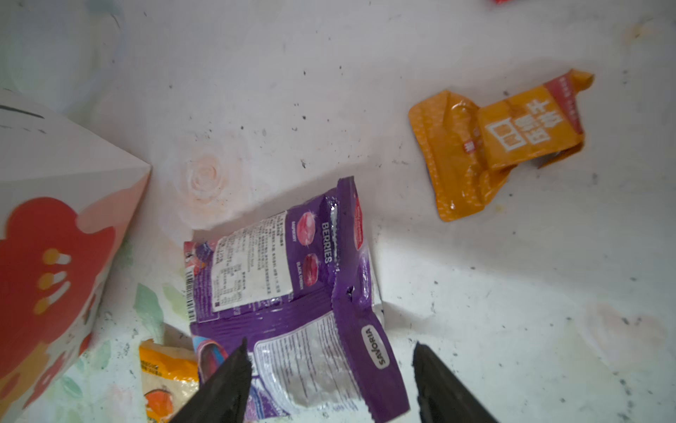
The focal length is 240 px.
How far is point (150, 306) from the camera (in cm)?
21.9
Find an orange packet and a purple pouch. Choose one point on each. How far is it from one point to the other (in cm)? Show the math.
Orange packet: at (475, 141), depth: about 13.1 cm
Purple pouch: at (278, 282), depth: about 13.4 cm
Gap in the image plane: about 13.2 cm
Depth gap = 13.4 - 13.1 = 0.3 cm
Distance = sqrt(gap in the image plane^2 + depth gap^2) = sqrt(13.2^2 + 0.3^2) = 13.2 cm
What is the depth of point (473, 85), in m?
0.141
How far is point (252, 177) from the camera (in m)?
0.183
